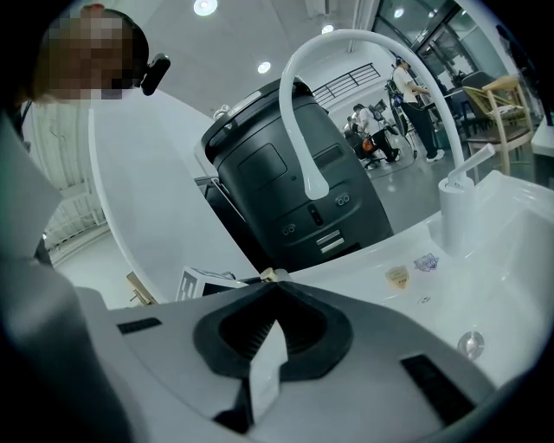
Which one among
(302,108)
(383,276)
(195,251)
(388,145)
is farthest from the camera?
(388,145)

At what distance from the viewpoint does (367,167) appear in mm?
2603

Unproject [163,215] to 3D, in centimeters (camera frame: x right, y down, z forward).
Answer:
(-25.5, -0.6, 23.8)

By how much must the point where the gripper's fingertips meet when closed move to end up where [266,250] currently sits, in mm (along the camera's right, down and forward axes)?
(-41, 92, 468)

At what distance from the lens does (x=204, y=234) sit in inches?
12.34

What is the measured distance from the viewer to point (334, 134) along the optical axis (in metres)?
0.400

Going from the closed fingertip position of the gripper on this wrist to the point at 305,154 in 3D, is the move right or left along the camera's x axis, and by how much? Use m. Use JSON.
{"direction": "right", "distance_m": 0.040}

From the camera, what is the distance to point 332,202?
1.456ft

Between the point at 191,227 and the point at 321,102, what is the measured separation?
5420mm

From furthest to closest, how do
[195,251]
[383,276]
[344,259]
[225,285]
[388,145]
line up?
[388,145] → [195,251] → [344,259] → [383,276] → [225,285]

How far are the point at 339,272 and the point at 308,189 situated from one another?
0.602 feet

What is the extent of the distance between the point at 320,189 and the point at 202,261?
11.68 inches

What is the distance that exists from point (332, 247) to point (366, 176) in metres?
0.315

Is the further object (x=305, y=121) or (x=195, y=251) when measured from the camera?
(x=305, y=121)

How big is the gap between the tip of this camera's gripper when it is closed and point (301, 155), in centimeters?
13.6

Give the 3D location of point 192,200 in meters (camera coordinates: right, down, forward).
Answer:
(-0.232, -0.050, 0.321)

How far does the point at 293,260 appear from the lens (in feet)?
1.740

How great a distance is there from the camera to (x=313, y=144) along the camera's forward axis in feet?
1.330

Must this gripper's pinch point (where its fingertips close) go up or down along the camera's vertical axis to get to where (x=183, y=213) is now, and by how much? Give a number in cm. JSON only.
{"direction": "up", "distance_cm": 6.6}

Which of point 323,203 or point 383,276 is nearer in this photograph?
point 383,276

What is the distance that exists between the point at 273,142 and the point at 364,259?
1.432 feet

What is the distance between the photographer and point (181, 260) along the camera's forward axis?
0.238 meters

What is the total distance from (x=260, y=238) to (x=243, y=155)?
0.342 meters

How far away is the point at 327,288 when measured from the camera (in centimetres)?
22.3

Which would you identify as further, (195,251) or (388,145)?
(388,145)

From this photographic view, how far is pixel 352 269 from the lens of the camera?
0.222 meters

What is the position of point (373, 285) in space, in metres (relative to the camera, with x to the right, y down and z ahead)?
(0.166, 0.115, 0.180)
